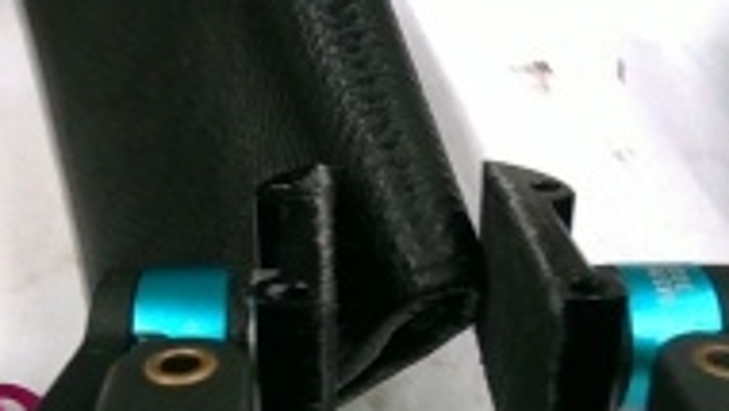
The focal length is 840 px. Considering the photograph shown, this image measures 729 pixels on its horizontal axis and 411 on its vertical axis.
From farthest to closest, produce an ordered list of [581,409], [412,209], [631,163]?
[631,163], [412,209], [581,409]

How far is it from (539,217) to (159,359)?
0.154ft

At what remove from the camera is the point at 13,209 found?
226mm

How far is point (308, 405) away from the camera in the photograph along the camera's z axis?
84 mm

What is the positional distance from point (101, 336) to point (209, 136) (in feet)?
0.167

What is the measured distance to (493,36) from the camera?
25.3cm

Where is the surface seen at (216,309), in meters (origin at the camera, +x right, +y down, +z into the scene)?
(-0.016, 0.011, 0.087)

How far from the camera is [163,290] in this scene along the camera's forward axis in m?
0.089

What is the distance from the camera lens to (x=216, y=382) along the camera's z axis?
0.230ft

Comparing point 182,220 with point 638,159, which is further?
point 638,159

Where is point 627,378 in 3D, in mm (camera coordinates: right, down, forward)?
(27, 18, 85)

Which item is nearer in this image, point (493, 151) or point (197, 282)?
point (197, 282)

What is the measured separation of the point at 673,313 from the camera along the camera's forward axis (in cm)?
8.5

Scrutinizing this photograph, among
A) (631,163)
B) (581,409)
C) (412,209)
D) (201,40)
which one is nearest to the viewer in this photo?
(581,409)

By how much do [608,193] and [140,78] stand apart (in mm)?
113

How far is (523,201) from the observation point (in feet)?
0.329

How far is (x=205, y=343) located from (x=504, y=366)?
0.041 meters

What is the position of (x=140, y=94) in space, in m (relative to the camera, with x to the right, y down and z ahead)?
(-0.039, -0.019, 0.146)

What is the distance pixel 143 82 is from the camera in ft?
0.476

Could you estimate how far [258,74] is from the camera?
12.3 cm

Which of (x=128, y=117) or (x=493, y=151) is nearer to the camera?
(x=128, y=117)

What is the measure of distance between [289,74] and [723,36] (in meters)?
0.166
